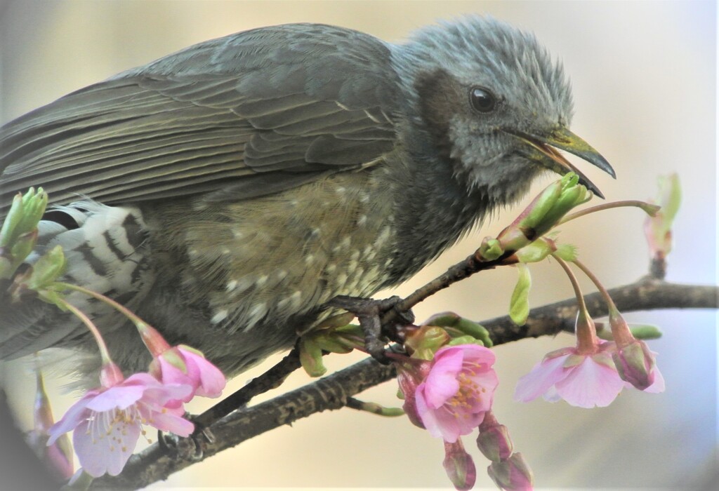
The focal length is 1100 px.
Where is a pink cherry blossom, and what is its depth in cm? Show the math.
Location: (119, 420)
Endpoints: (49, 444), (191, 387)
Apparent size = sqrt((191 - 49)^2 + (444 - 387)^2) = 153 px
True size ≈ 3.6 cm
Depth = focal length * true size / apparent size = 1100 * 3.6 / 153 = 25.9 cm
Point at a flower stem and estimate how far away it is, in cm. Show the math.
Location: (609, 206)
Endpoints: (555, 225), (658, 207)
Apparent size = sqrt((658 - 555)^2 + (225 - 207)^2) = 105 px
True size ≈ 2.6 cm
Depth = focal length * true size / apparent size = 1100 * 2.6 / 105 = 27.2 cm
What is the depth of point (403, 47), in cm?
34.9
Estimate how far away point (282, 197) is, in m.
0.314
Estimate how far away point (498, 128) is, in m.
0.322
